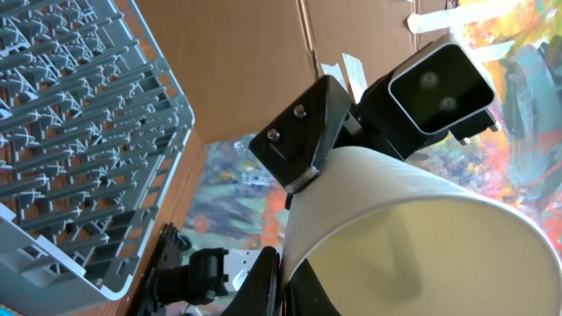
Prompt: How much greater is the camera distance to the point at x=500, y=45 than to the point at x=174, y=89? Answer in a sentence.
Response: How much farther the point at x=500, y=45 is than the point at x=174, y=89 from the camera: 5.5 inches.

Prompt: How distant is the point at x=368, y=47 from the cup at x=413, y=237? Answer in a sentence.
Response: The direct distance between the cup at x=413, y=237 and the point at x=368, y=47 works out to 32.4 inches.

Prompt: Estimate the extra distance from the camera to the point at x=147, y=92 compared with the cup at x=413, y=237. Answer in a sentence.
Response: The additional distance from the camera to the point at x=147, y=92, beyond the cup at x=413, y=237, is 20.5 inches.

